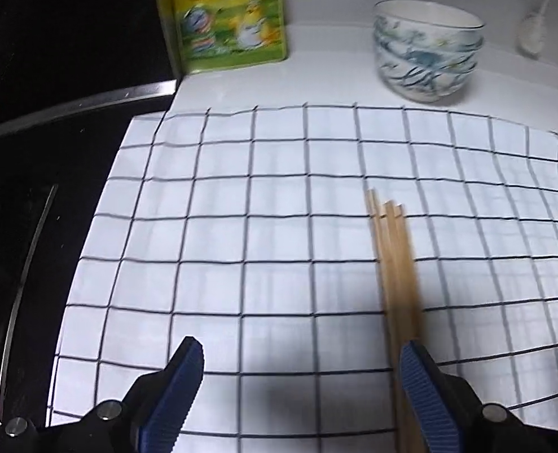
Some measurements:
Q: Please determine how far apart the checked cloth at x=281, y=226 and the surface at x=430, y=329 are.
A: 131 millimeters
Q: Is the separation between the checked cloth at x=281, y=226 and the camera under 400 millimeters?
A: yes
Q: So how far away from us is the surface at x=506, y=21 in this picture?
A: 343 millimeters
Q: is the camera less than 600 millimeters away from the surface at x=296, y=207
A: yes
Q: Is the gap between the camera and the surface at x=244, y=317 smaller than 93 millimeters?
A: no
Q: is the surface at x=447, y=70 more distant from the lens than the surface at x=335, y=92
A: no
